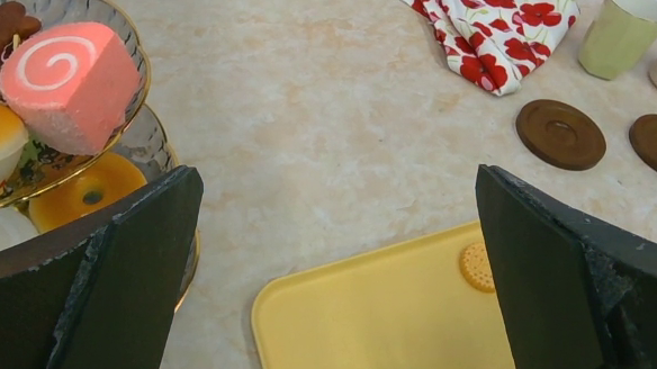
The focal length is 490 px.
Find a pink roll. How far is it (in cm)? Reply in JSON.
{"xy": [68, 83], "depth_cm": 21.1}
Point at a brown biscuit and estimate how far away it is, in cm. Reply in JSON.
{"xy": [8, 21], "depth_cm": 25.0}
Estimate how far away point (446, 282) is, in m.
0.447
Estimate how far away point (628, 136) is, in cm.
62.6
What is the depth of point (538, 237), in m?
0.106
